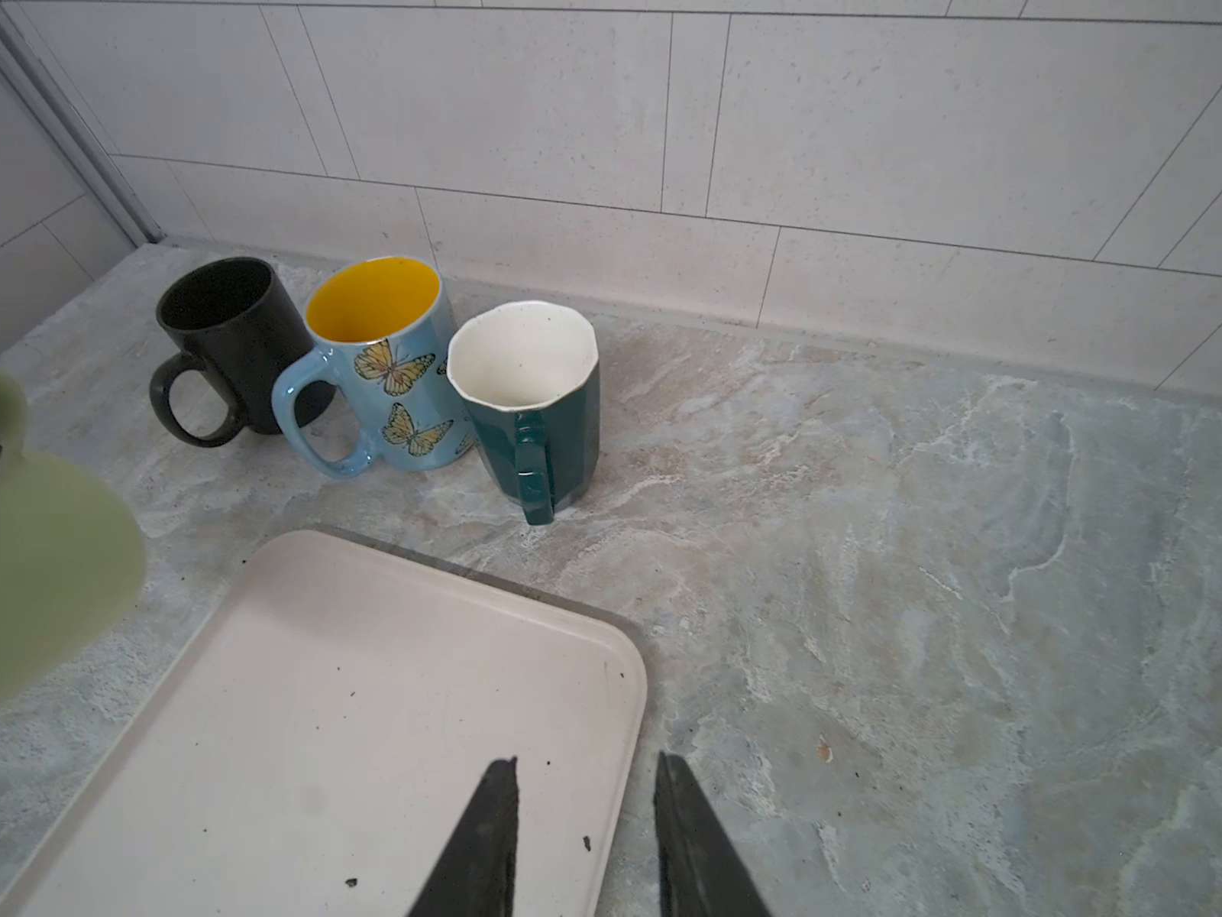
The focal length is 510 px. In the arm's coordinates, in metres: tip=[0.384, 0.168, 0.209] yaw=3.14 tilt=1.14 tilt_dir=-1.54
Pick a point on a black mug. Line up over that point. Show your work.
Black mug: at (227, 332)
Spot straight below the gripper: (609, 874)
Gap right in the image ≈ -0.242 m
Gap up in the image ≈ 0.276 m
Image right, in the arm's axes = (cos(yaw), sin(yaw)) = (cos(3.14), sin(3.14)) = (-1.000, 0.002)
Image up, in the arm's axes = (-sin(yaw), cos(yaw)) = (-0.002, -1.000)
Move = gap right · image right + gap up · image up = -0.242 · (-1.000, 0.002) + 0.276 · (-0.002, -1.000) = (0.241, -0.276) m
New position = tip + move = (0.384, 0.168) + (0.241, -0.276) = (0.625, -0.108) m
Length of the move = √(0.241² + (-0.276)²) = 0.366 m
Lined up before the move (within 0.02 m)? 0.366 ≥ 0.02, so no
